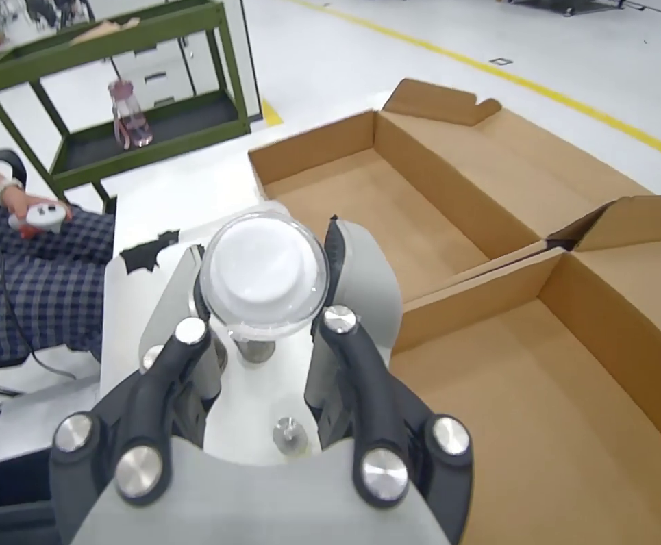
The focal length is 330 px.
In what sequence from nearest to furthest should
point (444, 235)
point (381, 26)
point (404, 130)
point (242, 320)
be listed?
point (242, 320) → point (444, 235) → point (404, 130) → point (381, 26)

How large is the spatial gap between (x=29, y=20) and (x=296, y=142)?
6.103 meters

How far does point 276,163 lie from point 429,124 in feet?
0.810

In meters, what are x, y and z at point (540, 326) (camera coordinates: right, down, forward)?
(0.198, 0.051, 0.342)

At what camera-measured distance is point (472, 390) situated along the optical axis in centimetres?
31.2

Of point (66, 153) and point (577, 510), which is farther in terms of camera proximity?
point (66, 153)

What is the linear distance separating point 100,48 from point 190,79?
4.133ft

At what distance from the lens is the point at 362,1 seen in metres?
3.645

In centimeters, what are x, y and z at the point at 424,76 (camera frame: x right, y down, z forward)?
(61.8, -129.8, 215.8)

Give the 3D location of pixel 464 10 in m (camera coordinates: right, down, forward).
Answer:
(1.307, -2.524, 3.082)

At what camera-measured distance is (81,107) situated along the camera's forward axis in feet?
7.448

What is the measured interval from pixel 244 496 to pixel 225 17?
1.029 metres

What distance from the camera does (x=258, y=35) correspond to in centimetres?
313.7

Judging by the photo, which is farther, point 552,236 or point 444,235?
point 444,235

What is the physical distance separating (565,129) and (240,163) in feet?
5.725

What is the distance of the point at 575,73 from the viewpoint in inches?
80.55

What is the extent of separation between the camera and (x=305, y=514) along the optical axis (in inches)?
2.21

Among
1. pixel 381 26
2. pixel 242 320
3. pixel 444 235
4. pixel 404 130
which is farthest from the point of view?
pixel 381 26

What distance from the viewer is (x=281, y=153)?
0.486 meters

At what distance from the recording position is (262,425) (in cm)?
30.5

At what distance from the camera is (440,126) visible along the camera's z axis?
52.4 centimetres

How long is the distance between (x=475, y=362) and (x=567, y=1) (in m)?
4.038

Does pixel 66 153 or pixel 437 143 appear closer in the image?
pixel 437 143
